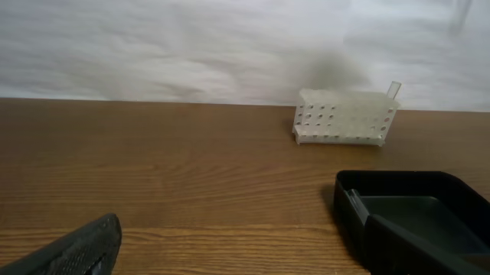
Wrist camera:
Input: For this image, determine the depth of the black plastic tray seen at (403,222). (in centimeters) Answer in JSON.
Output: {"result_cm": 32.8}
